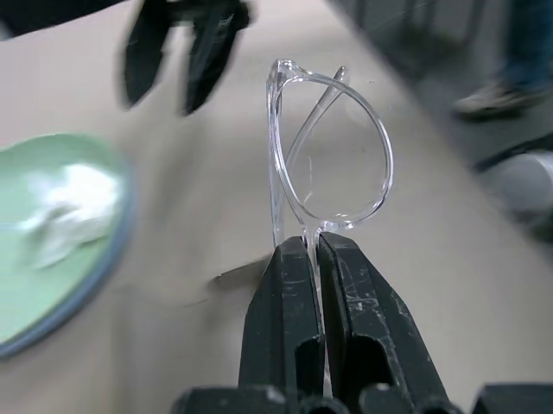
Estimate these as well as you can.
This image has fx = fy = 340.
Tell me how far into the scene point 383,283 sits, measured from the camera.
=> 0.071 m.
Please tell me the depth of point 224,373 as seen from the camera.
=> 0.197 m.
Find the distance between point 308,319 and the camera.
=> 0.063 m.
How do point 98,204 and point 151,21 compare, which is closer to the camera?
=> Point 151,21.
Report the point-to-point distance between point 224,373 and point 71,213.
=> 0.176 m.
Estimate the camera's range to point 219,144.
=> 0.285 m.
